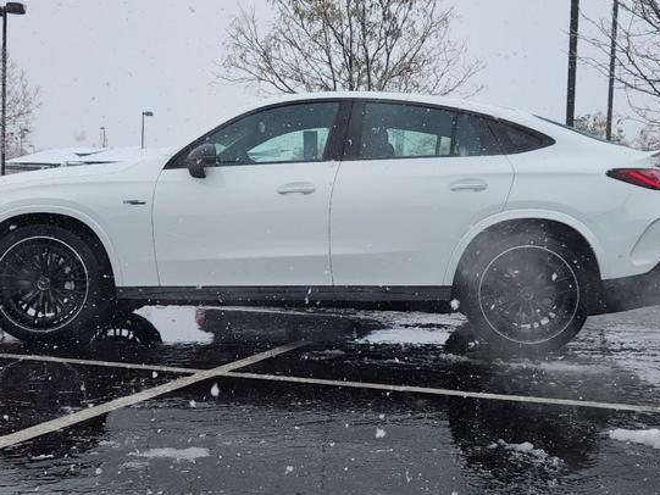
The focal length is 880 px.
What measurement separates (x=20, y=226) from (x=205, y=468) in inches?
138

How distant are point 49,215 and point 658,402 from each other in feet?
14.2

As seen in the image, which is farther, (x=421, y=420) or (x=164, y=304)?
(x=164, y=304)

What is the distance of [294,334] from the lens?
7.05m

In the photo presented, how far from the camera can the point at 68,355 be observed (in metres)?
6.07

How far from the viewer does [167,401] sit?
4.75 m

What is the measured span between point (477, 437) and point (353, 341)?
2627 millimetres

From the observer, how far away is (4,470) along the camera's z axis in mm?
3571

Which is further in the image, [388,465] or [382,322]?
[382,322]

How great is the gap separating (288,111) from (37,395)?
2.74m

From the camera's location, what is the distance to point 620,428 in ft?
14.2

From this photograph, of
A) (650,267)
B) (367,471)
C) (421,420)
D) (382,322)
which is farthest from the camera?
(382,322)

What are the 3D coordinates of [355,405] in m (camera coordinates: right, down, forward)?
(0.14, 0.85, 4.74)

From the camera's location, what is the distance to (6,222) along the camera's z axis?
6435mm

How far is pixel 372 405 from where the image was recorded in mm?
4747

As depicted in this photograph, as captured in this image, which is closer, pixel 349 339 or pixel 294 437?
pixel 294 437

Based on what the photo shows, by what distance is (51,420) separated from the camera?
4365mm

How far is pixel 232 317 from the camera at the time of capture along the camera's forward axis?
7915 millimetres

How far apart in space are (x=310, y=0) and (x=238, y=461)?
71.0 feet

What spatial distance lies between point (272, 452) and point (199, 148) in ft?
9.35

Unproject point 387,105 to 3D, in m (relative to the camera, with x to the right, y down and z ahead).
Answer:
(0.42, -1.04, 6.40)

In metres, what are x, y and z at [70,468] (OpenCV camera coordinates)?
(-1.07, 0.91, 3.60)

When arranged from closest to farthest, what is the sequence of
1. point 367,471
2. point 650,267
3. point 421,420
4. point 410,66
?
1. point 367,471
2. point 421,420
3. point 650,267
4. point 410,66
